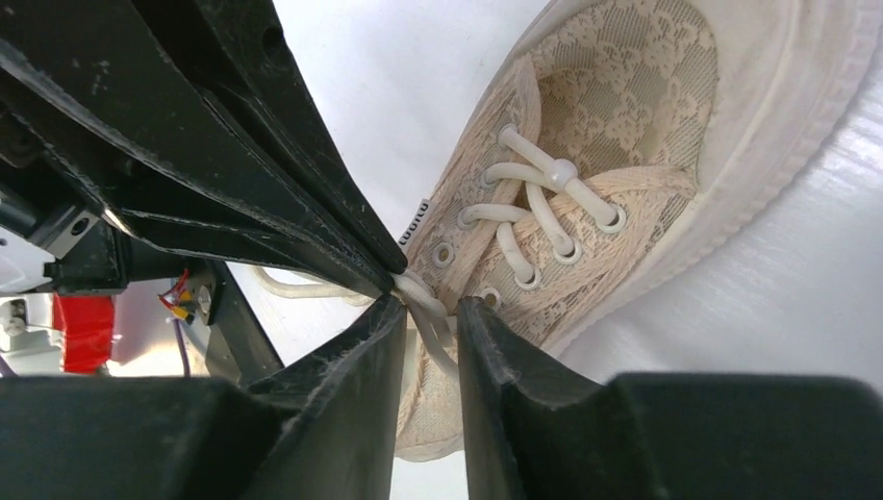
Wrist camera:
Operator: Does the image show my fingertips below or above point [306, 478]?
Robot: above
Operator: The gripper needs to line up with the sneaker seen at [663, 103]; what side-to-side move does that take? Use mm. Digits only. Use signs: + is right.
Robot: +66
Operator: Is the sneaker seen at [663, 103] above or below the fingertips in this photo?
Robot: above
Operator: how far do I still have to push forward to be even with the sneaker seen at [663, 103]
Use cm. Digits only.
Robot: 3.0
